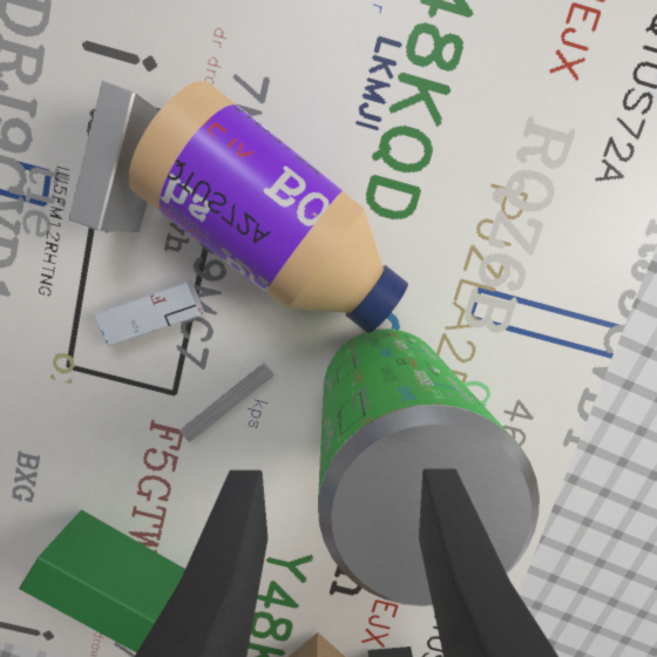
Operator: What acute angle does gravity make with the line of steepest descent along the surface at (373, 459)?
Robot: 90°
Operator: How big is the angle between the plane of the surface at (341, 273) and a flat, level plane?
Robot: 33°
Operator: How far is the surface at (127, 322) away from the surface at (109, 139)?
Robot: 8.9 cm
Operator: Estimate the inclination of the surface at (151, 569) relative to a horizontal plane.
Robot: 90°
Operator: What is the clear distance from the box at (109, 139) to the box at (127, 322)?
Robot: 3.1 cm
